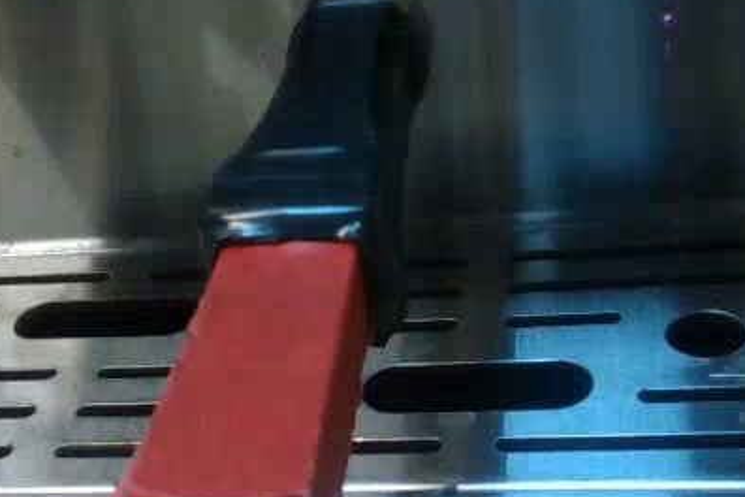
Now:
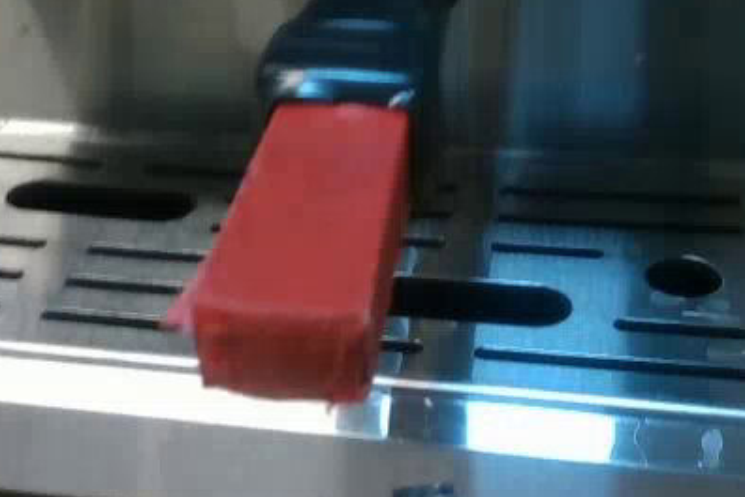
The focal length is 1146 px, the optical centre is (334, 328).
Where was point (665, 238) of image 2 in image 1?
[684, 292]
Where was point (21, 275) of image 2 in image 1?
[34, 411]
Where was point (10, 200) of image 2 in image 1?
[18, 330]
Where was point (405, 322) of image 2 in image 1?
[421, 419]
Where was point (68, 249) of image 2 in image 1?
[79, 376]
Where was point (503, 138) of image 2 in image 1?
[510, 201]
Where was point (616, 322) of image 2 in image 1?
[640, 394]
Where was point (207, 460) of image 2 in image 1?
out of view
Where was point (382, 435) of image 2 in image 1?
out of view
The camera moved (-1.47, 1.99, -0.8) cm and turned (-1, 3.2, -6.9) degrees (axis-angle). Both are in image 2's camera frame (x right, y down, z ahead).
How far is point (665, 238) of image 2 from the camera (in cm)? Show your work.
In image 1: (684, 292)
Lens distortion: small
Without the rotation = (684, 292) rotated by (1, -3.2, 6.9) degrees = (618, 311)
Disparity in y = 311 - 238 = 73 px
Pixels from centre = 311 - 328 = -17 px
Depth = (focal length * move down - pixels from centre * move ahead) / disparity = (1146 * 1.99 - (-17) * (-0.8)) / 73 = (2280.54 - 13.6) / 73 = 2266.94 / 73 = 31.1 cm
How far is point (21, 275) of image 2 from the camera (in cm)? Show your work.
In image 1: (34, 411)
Lens distortion: small
Without the rotation = (34, 411) rotated by (1, -3.2, 6.9) degrees = (-42, 351)
Disparity in y = 351 - 275 = 76 px
Pixels from centre = 351 - 328 = 23 px
Depth = (focal length * move down - pixels from centre * move ahead) / disparity = (1146 * 1.99 - 23 * (-0.8)) / 76 = (2280.54 - (-18.4)) / 76 = 2298.94 / 76 = 30.2 cm
